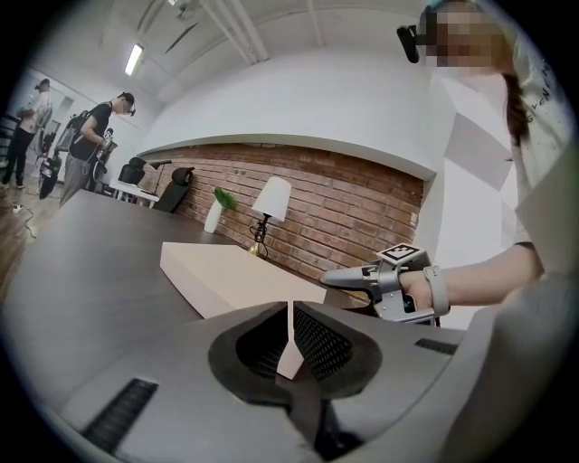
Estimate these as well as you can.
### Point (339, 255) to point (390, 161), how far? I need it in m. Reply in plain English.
The distance from point (339, 255) to point (390, 161) is 0.54m.

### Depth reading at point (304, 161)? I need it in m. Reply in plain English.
Looking through the camera, point (304, 161) is about 0.77m away.

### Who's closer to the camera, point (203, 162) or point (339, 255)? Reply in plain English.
Between point (203, 162) and point (339, 255), the one more in the foreground is point (339, 255).

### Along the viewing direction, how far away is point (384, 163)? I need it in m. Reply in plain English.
From where the picture was taken, point (384, 163) is about 0.58m away.

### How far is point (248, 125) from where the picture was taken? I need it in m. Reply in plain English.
Looking through the camera, point (248, 125) is about 0.79m away.

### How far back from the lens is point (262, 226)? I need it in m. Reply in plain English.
Along the camera's viewing axis, point (262, 226) is 0.64m out.

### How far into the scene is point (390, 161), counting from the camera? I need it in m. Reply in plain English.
Point (390, 161) lies at roughly 0.55m from the camera.

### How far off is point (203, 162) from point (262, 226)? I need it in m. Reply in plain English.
distance from point (262, 226) to point (203, 162) is roughly 1.06m

